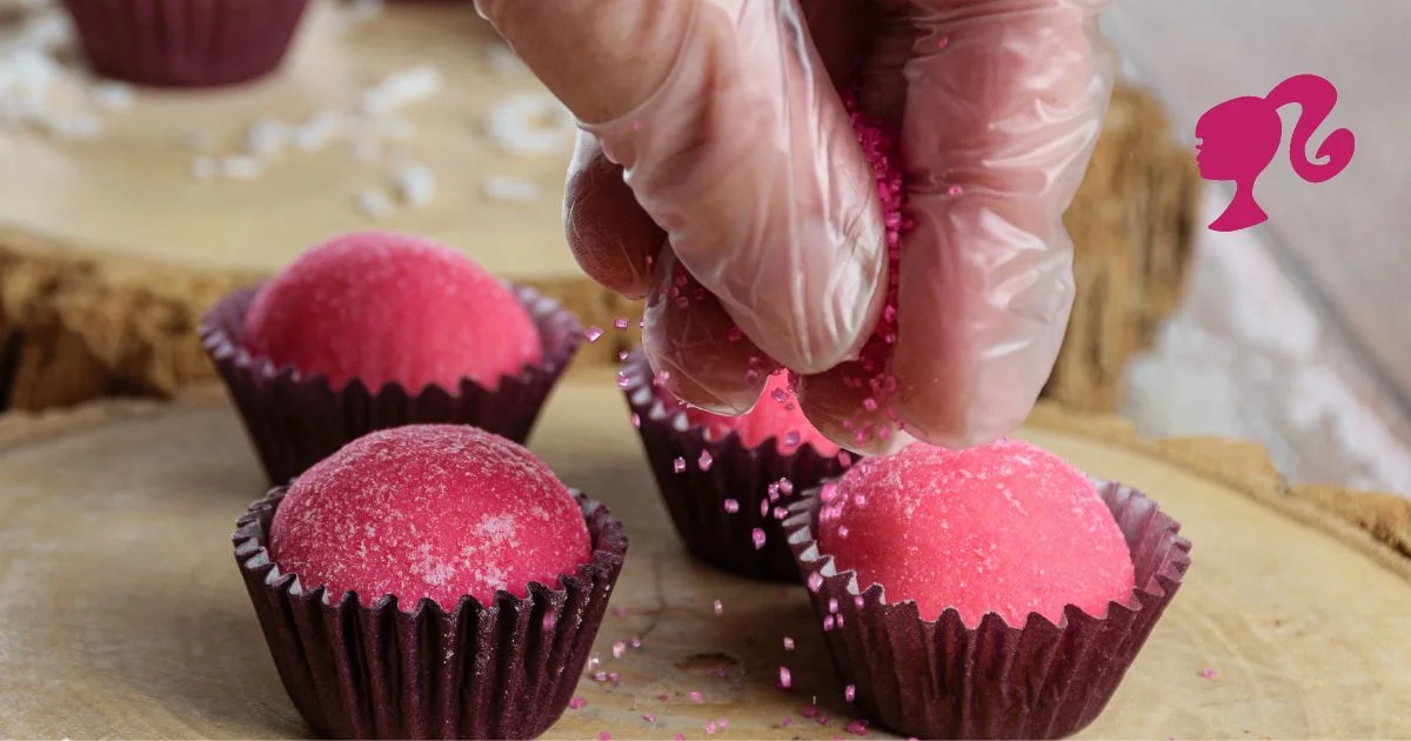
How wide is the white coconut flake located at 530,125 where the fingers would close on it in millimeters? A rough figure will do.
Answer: The white coconut flake located at 530,125: about 9 mm.
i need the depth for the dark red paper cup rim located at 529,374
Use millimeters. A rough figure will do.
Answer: The dark red paper cup rim located at 529,374 sits about 287 mm away.
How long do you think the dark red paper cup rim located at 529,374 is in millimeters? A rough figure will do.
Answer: 42 mm.
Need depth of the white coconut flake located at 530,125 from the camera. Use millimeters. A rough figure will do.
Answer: Roughly 405 mm from the viewpoint.
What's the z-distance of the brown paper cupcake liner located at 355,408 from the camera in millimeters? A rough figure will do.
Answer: 283 mm from the camera.
